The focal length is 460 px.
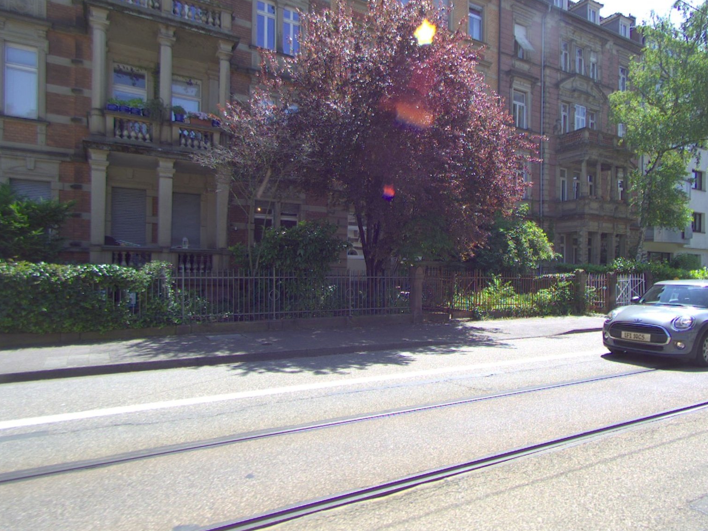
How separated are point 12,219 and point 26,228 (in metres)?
0.47

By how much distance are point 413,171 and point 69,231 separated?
10.8 metres

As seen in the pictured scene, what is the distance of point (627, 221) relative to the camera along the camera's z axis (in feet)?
94.6

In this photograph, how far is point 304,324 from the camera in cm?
1152

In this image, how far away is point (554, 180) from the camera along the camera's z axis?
25.0m

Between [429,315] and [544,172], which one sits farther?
[544,172]

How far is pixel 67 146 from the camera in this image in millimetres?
14295

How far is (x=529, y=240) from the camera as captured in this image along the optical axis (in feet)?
61.5

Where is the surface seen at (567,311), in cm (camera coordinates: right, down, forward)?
(760, 157, 1614)

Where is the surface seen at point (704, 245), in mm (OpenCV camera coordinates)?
(25981, -1415, 33455)

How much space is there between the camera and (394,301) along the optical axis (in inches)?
516

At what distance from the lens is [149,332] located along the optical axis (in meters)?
9.75

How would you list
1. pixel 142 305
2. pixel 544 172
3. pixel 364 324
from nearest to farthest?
pixel 142 305 < pixel 364 324 < pixel 544 172

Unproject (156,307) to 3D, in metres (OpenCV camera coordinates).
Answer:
(-4.22, 0.88, 9.91)

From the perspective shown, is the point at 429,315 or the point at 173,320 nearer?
the point at 173,320

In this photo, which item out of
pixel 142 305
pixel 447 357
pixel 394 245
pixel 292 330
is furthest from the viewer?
pixel 394 245

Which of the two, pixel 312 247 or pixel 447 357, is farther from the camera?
pixel 312 247

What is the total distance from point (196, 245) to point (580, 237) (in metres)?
18.7

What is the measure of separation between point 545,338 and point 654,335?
289 centimetres

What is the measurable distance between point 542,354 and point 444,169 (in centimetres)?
548

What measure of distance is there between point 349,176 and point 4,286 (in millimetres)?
7337

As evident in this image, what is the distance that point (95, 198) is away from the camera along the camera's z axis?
12.8m

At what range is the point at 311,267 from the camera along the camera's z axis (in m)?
11.6
